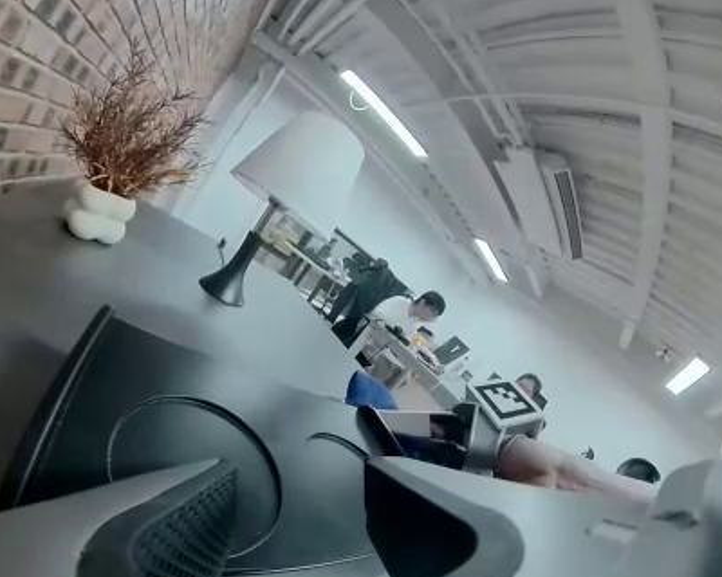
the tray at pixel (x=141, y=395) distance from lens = 10.3 centimeters
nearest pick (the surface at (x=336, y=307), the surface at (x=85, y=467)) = The surface at (x=85, y=467)
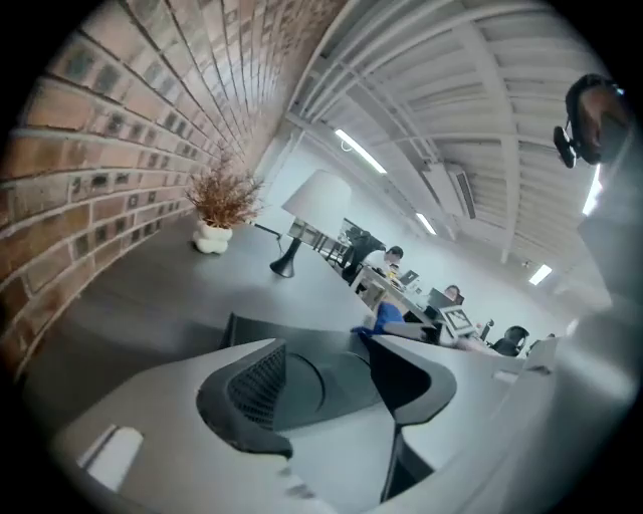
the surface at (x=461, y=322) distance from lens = 22.7 centimeters
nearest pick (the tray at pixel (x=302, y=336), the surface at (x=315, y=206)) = The tray at pixel (x=302, y=336)
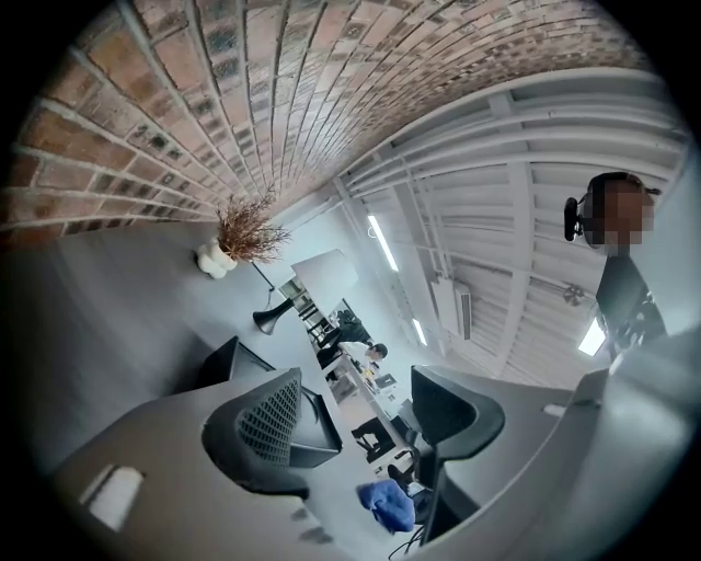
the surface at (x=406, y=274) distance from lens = 378.0 centimeters
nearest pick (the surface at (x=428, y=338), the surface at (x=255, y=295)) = The surface at (x=255, y=295)
